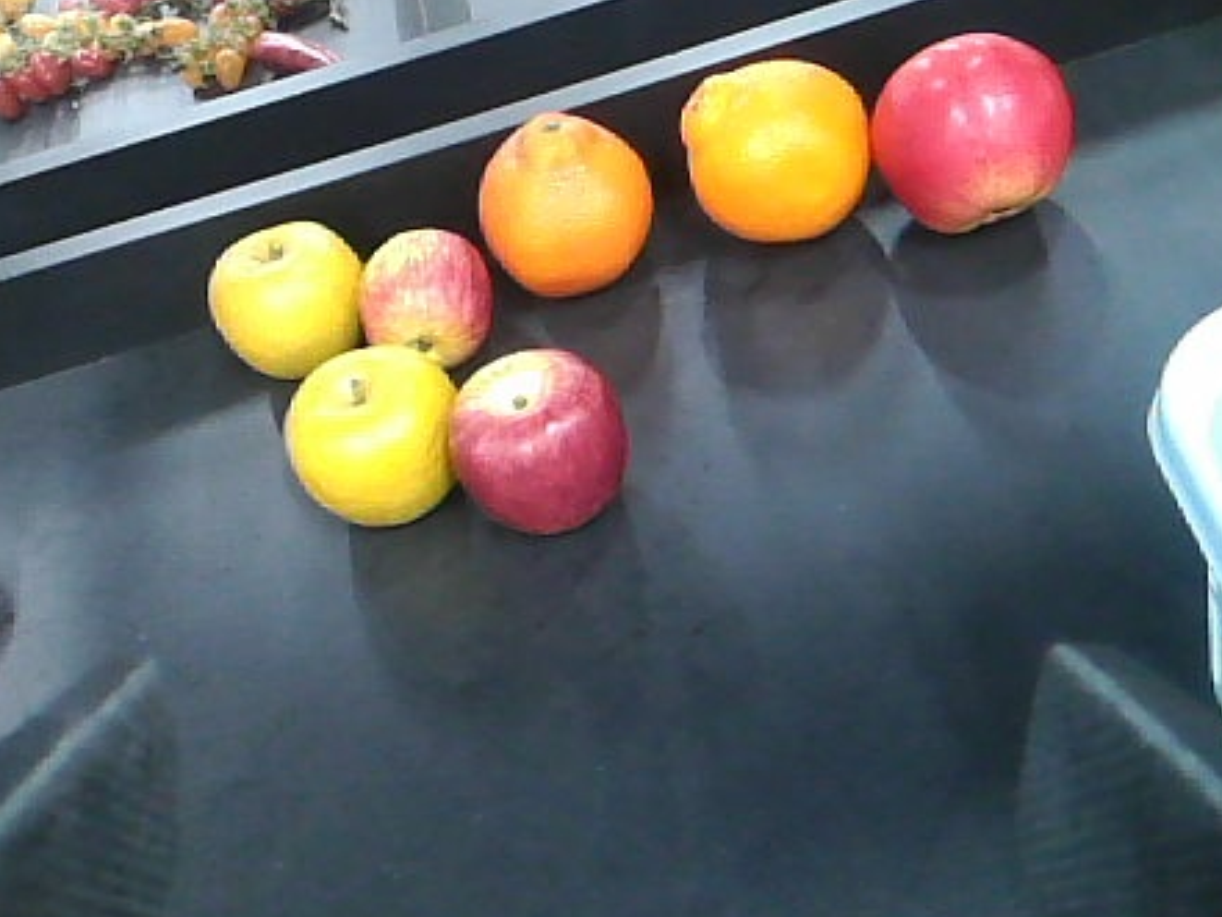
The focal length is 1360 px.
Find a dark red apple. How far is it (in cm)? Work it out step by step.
Position in the image: (541, 444)
Opposite edges: (538, 350), (538, 533)
Size in the image = 533 − 350 = 183 px
True size ≈ 8.0 cm
Depth = focal length × true size ÷ size in the image = 1360 × 8.0 ÷ 183 = 59.5 cm
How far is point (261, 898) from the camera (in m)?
0.51
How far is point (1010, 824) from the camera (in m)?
0.47
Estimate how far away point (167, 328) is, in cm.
78.7
